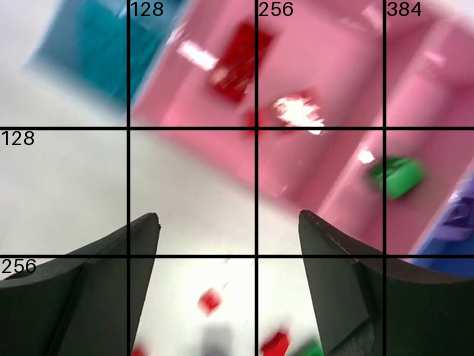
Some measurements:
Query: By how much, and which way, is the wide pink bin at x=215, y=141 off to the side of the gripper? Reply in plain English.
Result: Maybe 1.5 cm to the left.
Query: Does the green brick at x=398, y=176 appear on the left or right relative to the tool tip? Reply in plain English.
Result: Right!
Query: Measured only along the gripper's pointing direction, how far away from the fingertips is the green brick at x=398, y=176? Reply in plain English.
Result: Around 7.3 cm forward.
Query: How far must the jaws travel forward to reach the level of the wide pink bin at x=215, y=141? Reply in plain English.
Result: About 11.7 cm along the axis.
